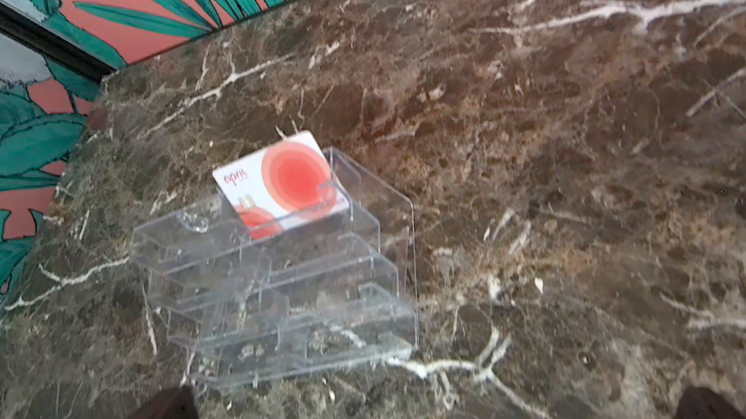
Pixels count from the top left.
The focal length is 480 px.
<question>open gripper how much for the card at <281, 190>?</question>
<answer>approx. 52 millimeters</answer>
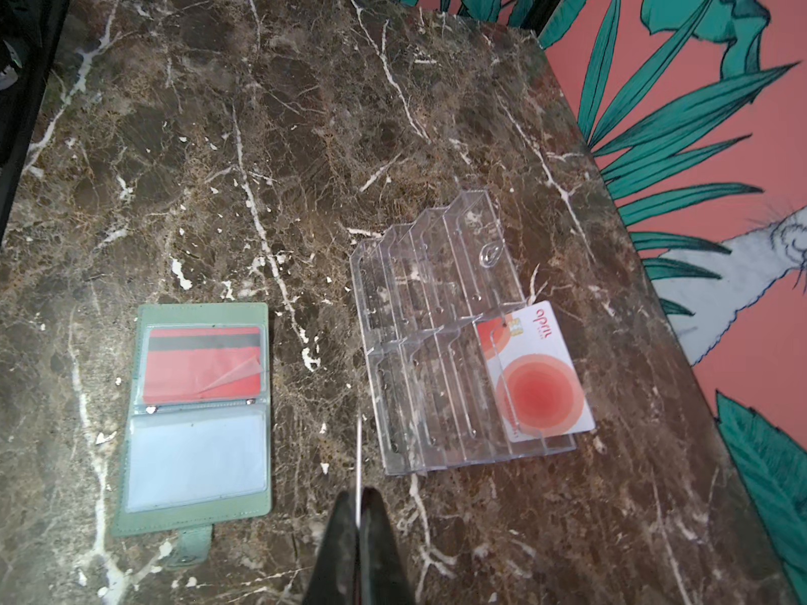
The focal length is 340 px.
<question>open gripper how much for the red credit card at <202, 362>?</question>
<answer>approx. 56 millimeters</answer>
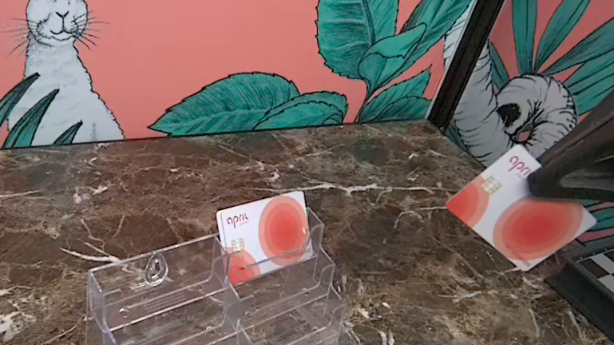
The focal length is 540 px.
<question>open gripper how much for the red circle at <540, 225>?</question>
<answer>approx. 52 millimeters</answer>
